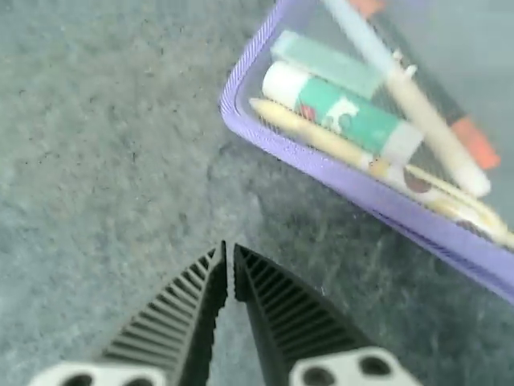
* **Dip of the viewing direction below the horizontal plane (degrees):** 67
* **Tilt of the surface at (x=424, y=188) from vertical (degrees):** 85
